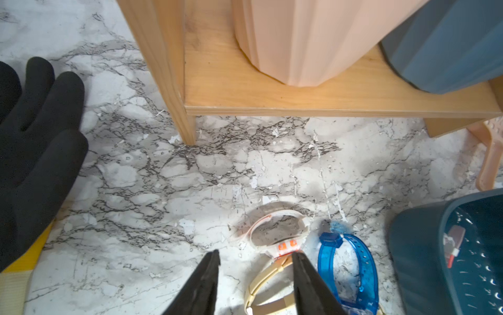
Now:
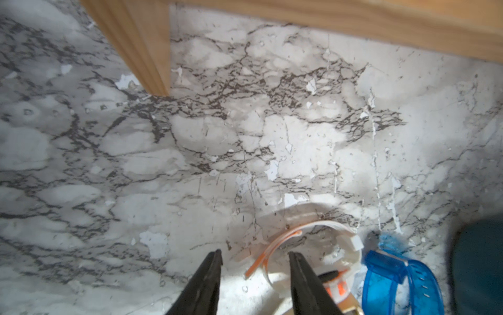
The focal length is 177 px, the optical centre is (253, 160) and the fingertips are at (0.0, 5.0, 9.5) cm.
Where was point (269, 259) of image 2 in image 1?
[254, 237]
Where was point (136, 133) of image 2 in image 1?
[178, 165]
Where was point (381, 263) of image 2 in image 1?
[330, 239]
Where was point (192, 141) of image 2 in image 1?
[207, 167]
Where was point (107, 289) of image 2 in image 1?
[161, 252]
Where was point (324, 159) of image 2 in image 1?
[286, 174]
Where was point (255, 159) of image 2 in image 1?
[243, 176]
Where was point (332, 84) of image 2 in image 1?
[288, 130]
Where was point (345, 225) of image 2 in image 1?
[304, 215]
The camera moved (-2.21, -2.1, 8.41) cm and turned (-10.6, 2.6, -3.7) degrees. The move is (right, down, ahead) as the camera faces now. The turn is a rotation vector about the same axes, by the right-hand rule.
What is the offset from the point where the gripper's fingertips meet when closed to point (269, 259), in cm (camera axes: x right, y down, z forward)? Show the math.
Same point in image 1: (254, 237)
Lens distortion: small
Without the rotation = (254, 237) rotated by (10.6, -2.6, 3.7) degrees = (242, 200)
Shift in y = 200 - 259 = -59 px
Pixels from centre = 200 - 160 = 40 px
Depth = (focal length * move down - pixels from centre * move ahead) / shift = (177 * (-2.1) - 40 * 8.41) / (-59) = (-371.7 - 336.4) / (-59) = -708.1 / (-59) = 12.0 cm
Right of the camera ~ 1.0 cm
Down from the camera ~ 6.3 cm
From the fingertips = (right, down, depth) - fingertips = (1.0, 6.3, 12.0) - (0.0, 5.0, 9.5) = (1.0, 1.3, 2.5) cm
Between the fingers? no
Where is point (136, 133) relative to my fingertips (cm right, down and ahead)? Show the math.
Same point in image 1: (178, 165)
Lens distortion: small
Without the rotation = (178, 165) rotated by (10.6, -2.6, 3.7) degrees = (168, 126)
Shift in x = 168 - 136 = 32 px
Pixels from centre = 168 - 253 = -85 px
Depth = (focal length * move right - pixels from centre * move ahead) / shift = (177 * (-2.21) - (-85) * 8.41) / 32 = (-391.17 - (-714.85)) / 32 = 323.68 / 32 = 10.1 cm
Right of the camera = (x - centre x) * depth / focal length = (136 - 253) * 10.1 / 177 = -6.7 cm
Down from the camera = (y - centre y) * depth / focal length = (133 - 160) * 10.1 / 177 = -1.5 cm
From the fingertips = (right, down, depth) - fingertips = (-6.7, -1.5, 10.1) - (0.0, 5.0, 9.5) = (-6.7, -6.5, 0.6) cm
Between the fingers? no
